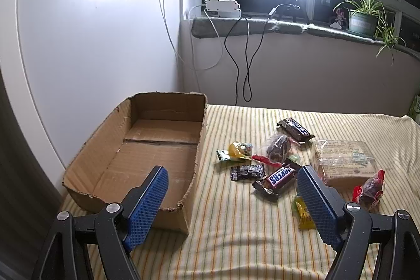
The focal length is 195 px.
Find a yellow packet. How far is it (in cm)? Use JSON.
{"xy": [304, 217], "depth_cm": 20.3}
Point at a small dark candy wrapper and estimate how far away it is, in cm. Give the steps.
Location: (248, 173)
Endpoints: (230, 175), (265, 171)
Size in pixels = √((265 − 230)² + (175 − 171)²) = 35 px
True size ≈ 5.2 cm
Distance = focal length × true size / size in pixels = 195 × 5.2 / 35 = 29.0 cm
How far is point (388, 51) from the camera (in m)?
0.62
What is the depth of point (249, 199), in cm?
24.2
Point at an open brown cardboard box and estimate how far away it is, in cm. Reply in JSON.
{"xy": [161, 155], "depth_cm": 30.2}
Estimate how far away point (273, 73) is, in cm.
72.4
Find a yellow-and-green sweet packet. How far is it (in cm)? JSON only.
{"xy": [237, 152], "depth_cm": 30.1}
